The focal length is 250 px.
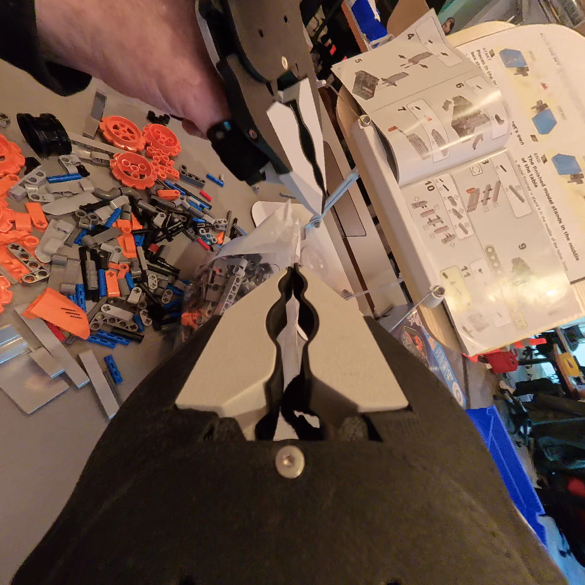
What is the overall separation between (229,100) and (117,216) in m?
0.159

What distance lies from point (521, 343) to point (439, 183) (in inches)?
162.00

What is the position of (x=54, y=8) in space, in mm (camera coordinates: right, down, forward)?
(-124, -148, 128)

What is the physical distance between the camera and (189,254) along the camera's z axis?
27.3 cm

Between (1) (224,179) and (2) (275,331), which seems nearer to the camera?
(2) (275,331)

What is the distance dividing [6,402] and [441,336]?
1.154 ft

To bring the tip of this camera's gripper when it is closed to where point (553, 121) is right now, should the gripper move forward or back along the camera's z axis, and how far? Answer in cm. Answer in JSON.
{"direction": "forward", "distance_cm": 11.1}

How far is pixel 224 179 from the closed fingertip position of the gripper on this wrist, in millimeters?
259

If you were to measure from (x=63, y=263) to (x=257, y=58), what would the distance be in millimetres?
199

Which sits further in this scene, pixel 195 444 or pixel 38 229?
pixel 38 229

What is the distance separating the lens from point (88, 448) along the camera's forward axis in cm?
17.5

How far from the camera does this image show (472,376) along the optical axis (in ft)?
9.321

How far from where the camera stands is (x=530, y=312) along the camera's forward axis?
0.807ft

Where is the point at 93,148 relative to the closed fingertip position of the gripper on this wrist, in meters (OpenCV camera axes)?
(-0.194, -0.125, 0.086)

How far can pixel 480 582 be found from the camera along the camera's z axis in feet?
0.119

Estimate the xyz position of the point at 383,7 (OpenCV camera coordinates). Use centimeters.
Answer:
(104.3, -327.3, 281.6)

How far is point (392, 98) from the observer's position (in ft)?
0.844

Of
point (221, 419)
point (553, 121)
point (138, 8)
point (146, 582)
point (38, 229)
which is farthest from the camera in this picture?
point (553, 121)

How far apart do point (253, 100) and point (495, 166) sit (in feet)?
0.852

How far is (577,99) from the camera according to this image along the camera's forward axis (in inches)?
10.59

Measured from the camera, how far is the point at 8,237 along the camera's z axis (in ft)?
0.570

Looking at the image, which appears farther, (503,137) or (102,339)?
(503,137)

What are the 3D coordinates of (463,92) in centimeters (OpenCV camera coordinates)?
(17.3, -20.2, 24.8)

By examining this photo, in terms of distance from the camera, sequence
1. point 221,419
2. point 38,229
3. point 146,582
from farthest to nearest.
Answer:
1. point 38,229
2. point 221,419
3. point 146,582

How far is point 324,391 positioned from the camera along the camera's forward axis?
0.069 meters

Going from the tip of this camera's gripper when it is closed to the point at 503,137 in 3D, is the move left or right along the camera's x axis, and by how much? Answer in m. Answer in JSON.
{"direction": "right", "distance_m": 0.215}

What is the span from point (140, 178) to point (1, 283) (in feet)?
0.502
